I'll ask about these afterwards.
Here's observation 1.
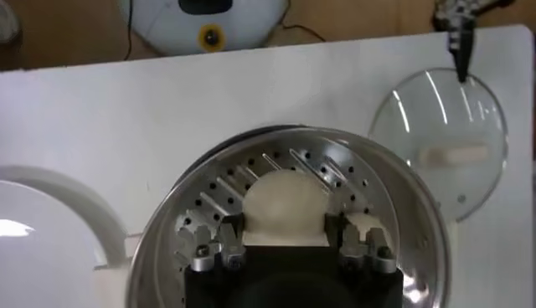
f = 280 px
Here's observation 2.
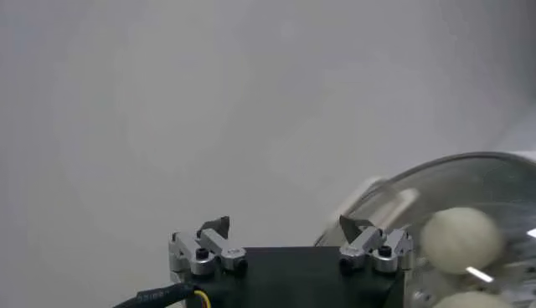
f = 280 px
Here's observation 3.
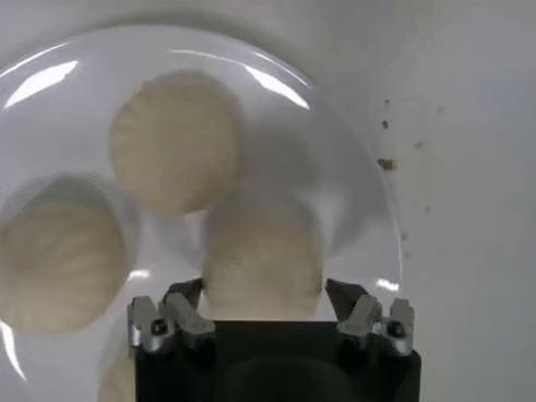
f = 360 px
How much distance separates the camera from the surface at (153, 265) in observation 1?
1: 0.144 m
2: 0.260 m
2

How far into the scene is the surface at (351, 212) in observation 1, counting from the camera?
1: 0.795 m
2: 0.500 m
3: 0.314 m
3

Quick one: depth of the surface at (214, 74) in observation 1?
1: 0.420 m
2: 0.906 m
1

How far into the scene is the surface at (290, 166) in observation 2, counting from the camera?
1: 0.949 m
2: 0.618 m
2

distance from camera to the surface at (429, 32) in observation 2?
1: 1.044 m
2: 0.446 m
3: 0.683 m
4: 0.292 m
3

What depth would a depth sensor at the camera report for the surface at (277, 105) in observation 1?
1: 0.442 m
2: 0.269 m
1

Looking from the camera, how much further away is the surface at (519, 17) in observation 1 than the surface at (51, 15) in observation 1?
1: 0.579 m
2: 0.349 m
2

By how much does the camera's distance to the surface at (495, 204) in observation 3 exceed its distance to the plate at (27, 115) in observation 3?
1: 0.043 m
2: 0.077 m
2

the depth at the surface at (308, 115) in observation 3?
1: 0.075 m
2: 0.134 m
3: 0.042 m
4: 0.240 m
4

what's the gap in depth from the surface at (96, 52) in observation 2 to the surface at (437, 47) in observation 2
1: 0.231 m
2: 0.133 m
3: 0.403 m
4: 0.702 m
2

